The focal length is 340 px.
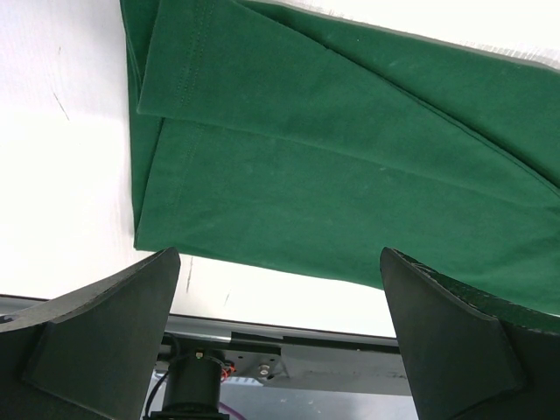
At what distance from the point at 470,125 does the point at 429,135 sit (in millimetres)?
27

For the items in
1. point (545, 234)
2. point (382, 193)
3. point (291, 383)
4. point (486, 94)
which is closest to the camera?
point (486, 94)

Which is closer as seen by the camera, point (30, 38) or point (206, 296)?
point (30, 38)

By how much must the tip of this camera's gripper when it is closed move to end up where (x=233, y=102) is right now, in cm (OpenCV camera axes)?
(-2.6, -7.9, 4.0)

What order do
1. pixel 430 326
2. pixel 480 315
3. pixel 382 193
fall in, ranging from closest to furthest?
pixel 480 315 → pixel 430 326 → pixel 382 193

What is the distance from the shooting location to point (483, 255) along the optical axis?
307 mm

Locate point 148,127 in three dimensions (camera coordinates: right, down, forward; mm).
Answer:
(-83, -54, 211)

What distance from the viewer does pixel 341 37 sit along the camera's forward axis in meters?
0.176

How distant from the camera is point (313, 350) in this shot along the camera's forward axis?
16.87 inches

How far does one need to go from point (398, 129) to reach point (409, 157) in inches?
0.95

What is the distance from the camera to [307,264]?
0.999 ft

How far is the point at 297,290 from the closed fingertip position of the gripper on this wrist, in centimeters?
20.2

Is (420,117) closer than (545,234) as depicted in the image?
Yes

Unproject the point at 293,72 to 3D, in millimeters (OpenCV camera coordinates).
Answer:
(6, -76, 181)

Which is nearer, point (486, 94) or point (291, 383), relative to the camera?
point (486, 94)

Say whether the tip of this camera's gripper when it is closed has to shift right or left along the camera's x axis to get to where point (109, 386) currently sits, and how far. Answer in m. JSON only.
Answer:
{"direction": "left", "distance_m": 0.045}

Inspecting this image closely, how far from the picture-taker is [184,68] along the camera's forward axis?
6.67 inches

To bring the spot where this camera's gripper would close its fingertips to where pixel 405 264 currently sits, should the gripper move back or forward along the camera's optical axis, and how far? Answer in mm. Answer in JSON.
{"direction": "back", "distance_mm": 29}

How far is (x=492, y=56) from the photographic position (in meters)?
0.189

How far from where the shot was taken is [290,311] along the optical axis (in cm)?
36.8

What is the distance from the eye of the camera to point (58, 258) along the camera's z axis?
295 mm

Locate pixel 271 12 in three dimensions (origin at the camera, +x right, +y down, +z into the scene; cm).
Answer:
(-0.5, -10.1, 17.0)

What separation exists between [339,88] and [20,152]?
20.9 cm

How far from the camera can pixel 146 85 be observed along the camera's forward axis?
168 millimetres

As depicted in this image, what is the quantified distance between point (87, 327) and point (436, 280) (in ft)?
0.313

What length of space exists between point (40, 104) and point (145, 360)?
174 mm

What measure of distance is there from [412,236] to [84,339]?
259 mm
